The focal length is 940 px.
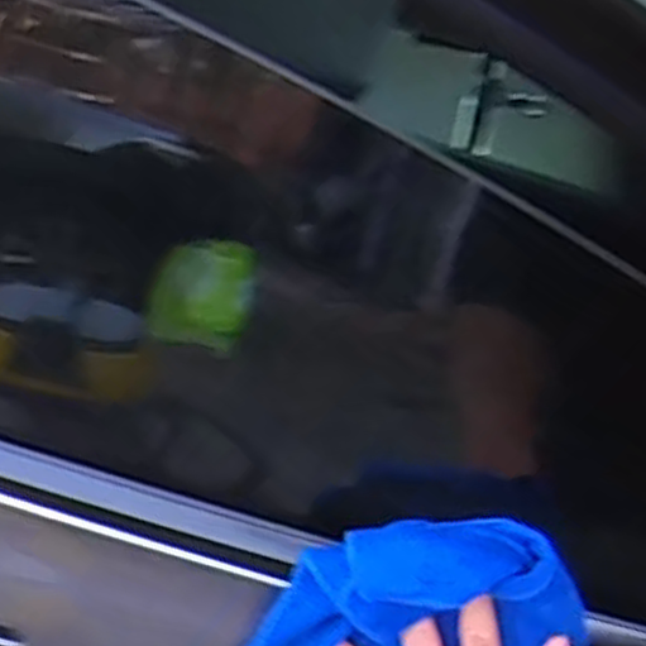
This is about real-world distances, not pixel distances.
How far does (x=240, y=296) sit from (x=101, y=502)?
2.315 feet

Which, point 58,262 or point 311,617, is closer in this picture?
point 311,617

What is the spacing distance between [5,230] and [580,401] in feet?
2.388

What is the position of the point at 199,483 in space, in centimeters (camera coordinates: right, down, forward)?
(-12.3, 15.9, 91.5)

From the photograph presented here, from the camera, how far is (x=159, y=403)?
889 millimetres

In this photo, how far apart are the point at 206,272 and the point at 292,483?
0.336 m

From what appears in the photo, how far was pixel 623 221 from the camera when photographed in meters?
0.468

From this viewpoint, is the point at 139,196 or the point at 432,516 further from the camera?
the point at 139,196

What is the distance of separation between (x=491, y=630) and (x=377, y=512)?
0.089 m

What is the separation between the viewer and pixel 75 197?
118.7cm

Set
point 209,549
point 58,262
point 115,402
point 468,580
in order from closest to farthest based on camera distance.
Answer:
1. point 468,580
2. point 209,549
3. point 115,402
4. point 58,262

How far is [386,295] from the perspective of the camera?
137.1cm

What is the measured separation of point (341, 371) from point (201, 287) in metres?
0.380

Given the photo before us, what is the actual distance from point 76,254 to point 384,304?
0.448 m

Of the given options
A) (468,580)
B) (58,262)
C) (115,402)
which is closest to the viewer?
(468,580)

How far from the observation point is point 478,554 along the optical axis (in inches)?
19.68

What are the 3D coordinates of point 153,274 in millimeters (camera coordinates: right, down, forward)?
(-231, -65, 1266)

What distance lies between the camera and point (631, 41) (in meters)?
0.370

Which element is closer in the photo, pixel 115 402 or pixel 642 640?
pixel 642 640

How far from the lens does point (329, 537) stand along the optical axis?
54.5 centimetres

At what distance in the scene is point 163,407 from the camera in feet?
2.927

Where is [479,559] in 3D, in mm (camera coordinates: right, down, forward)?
(82, 125, 500)

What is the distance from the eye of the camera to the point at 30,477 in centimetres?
54.2
